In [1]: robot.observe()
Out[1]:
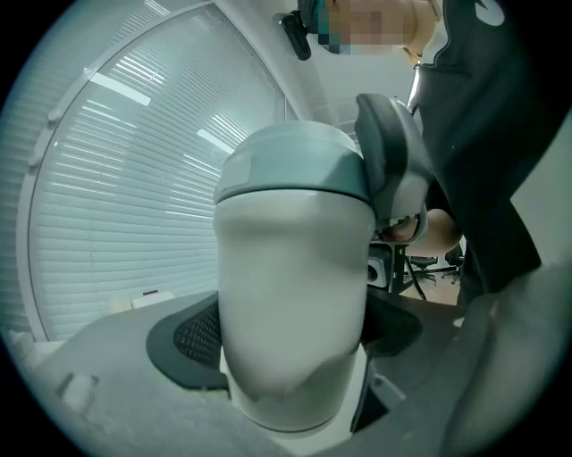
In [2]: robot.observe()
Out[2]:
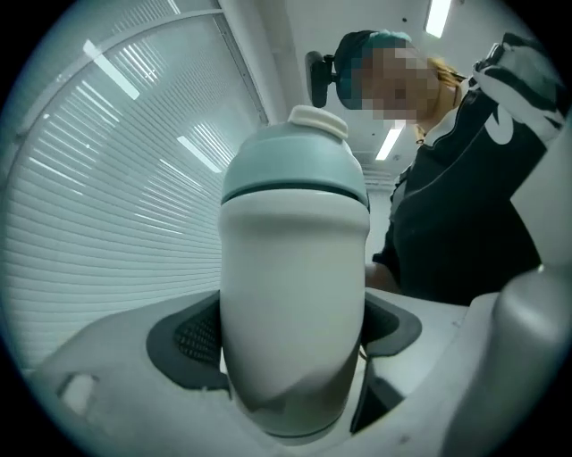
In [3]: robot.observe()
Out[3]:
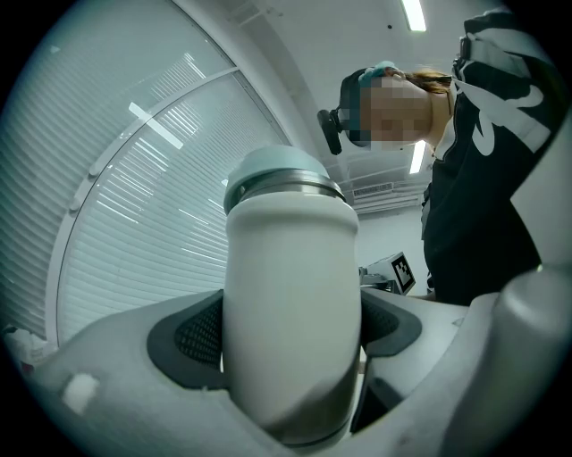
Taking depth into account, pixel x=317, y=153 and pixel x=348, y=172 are 0.796 metres apart.
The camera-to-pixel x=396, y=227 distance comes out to 2.563 metres.
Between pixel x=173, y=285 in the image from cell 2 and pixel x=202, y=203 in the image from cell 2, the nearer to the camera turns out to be pixel x=173, y=285 in the image from cell 2.
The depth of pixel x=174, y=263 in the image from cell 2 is 0.386 metres.
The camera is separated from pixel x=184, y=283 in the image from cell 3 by 0.365 metres.
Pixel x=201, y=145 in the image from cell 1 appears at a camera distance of 0.396 metres.
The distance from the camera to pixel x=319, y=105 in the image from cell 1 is 1.933 metres.
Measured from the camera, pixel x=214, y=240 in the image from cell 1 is 0.456 metres away.
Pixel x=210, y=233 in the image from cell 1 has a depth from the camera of 0.441 metres.
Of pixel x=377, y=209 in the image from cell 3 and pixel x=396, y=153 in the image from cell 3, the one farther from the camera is pixel x=377, y=209 in the image from cell 3.
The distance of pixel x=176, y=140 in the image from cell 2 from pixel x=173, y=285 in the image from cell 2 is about 0.523 metres.
